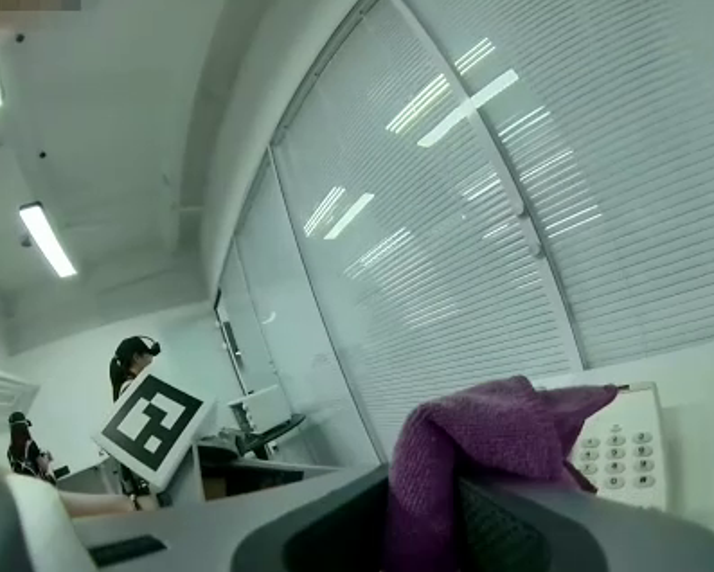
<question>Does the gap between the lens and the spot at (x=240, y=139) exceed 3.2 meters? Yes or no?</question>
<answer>no</answer>
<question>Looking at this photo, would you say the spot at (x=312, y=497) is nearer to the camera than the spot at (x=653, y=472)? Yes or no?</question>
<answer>yes</answer>
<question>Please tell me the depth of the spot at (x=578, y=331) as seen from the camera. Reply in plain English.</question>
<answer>The depth is 0.516 meters.</answer>
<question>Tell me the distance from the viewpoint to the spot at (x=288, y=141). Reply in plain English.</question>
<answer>Around 1.557 meters.</answer>
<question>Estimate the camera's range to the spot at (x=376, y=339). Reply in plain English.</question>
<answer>It's 1.147 meters away.</answer>
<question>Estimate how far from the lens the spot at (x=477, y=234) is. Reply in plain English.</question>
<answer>Roughly 0.709 meters.</answer>
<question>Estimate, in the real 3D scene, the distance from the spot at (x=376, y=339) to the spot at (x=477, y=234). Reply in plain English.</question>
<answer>That's roughly 0.629 meters.</answer>
